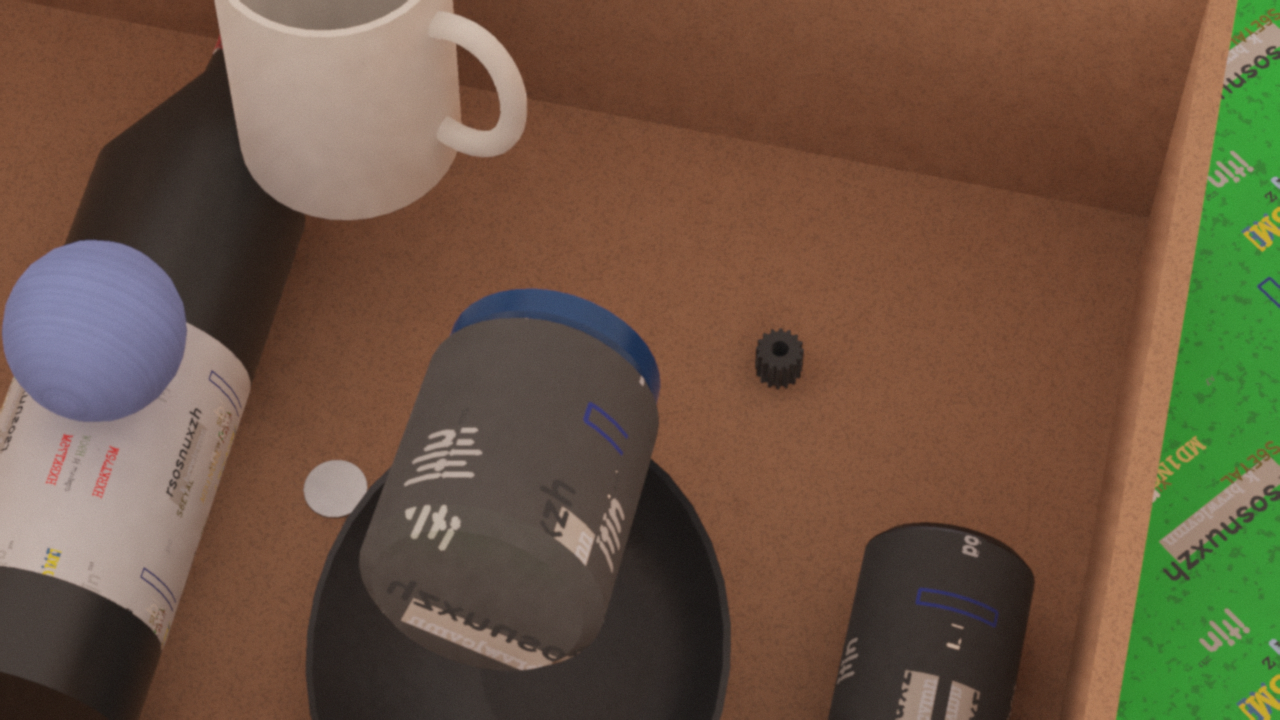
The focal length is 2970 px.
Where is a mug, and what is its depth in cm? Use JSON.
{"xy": [358, 99], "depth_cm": 109.3}
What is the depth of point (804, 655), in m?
1.155
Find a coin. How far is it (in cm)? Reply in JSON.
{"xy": [334, 489], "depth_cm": 118.9}
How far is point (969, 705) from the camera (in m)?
1.079
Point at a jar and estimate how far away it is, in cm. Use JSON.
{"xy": [516, 482], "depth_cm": 97.3}
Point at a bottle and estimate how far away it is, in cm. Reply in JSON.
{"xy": [159, 464], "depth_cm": 111.3}
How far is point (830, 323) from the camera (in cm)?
122.6
